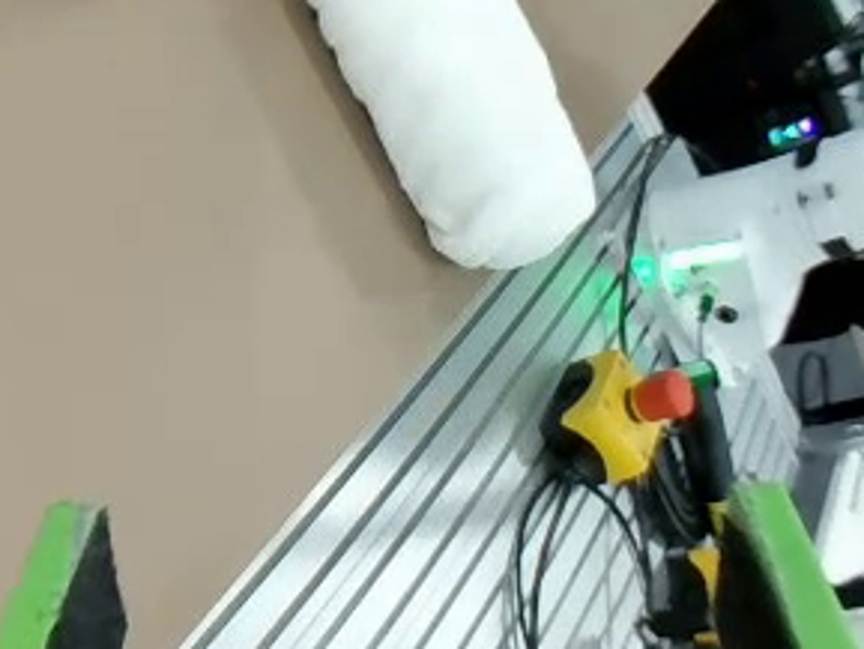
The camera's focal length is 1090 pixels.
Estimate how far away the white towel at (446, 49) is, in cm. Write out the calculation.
Physical size ≈ 8.9 cm
Edge pixels: (356, 97), (523, 9)
Size in the image = √((523 - 356)² + (97 - 9)²) = 189 px
Depth = focal length · physical size / size in the image = 1090 · 8.9 / 189 = 51.3 cm
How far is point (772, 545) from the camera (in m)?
0.12
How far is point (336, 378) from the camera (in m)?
0.46
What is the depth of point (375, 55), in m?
0.49
